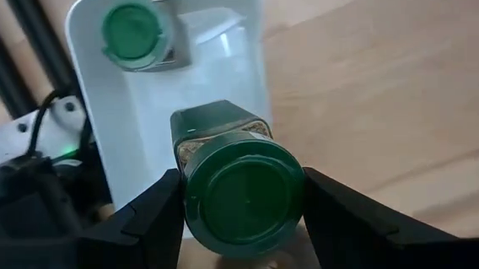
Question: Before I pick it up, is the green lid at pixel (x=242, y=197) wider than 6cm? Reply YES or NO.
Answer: NO

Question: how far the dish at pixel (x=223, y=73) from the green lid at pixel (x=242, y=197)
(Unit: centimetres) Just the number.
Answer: 20.1

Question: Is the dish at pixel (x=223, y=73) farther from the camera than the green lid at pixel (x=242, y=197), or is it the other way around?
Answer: dish

